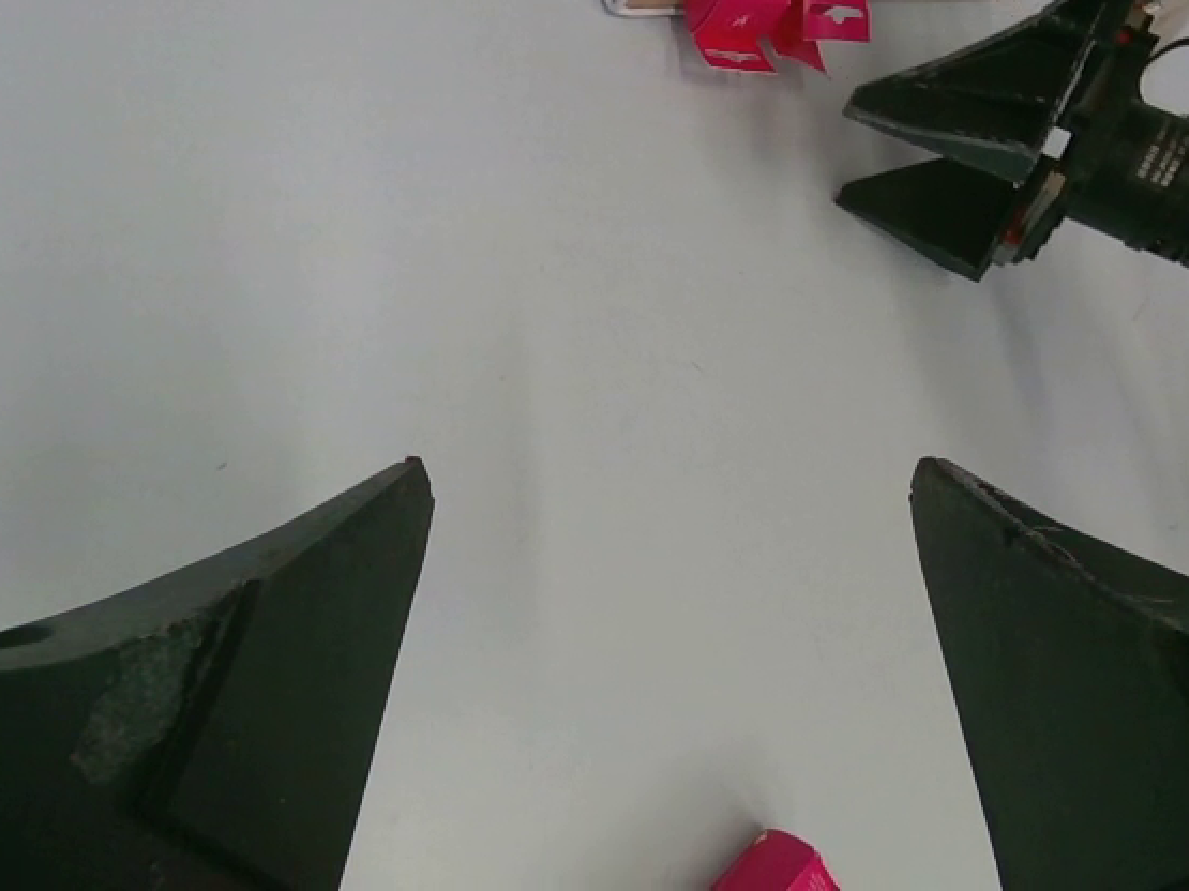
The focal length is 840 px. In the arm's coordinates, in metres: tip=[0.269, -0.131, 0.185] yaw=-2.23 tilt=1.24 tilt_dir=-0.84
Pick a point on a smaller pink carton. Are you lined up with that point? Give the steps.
Smaller pink carton: pixel (830, 11)
Where the gripper would land if lowered straight down: (442, 571)
Offset right in the image ≈ 0.148 m
Offset up in the image ≈ 0.260 m
Image right, in the arm's axes = (cos(yaw), sin(yaw)) = (cos(-2.23), sin(-2.23)) = (-0.612, -0.790)
Image up, in the arm's axes = (-sin(yaw), cos(yaw)) = (0.790, -0.612)
Move = offset right · image right + offset up · image up = 0.148 · (-0.612, -0.790) + 0.260 · (0.790, -0.612) = (0.115, -0.276) m
New position = tip + move = (0.269, -0.131) + (0.115, -0.276) = (0.384, -0.407) m
Distance to move = √(0.115² + (-0.276)²) = 0.299 m
Lined up (within 0.02 m)? 0.299 ≥ 0.02, so no
